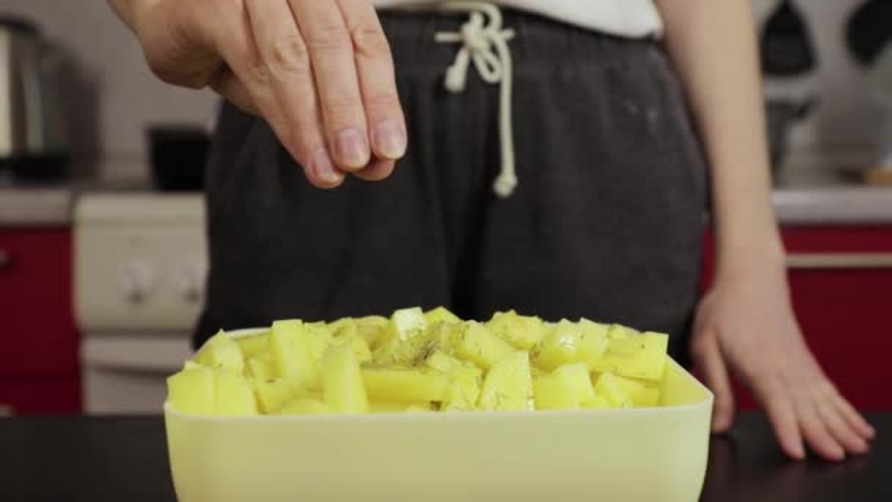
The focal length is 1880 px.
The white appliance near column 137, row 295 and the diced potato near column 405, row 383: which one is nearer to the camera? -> The diced potato
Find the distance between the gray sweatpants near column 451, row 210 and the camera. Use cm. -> Approximately 152 cm
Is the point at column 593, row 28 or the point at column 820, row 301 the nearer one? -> The point at column 593, row 28
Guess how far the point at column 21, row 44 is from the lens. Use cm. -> Approximately 266 cm
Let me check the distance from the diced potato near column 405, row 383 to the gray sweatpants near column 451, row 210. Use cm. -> Approximately 54 cm
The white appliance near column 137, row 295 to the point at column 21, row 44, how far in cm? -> Approximately 45 cm
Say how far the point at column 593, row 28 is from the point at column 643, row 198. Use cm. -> Approximately 14 cm
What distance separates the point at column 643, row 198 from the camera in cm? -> Approximately 153 cm
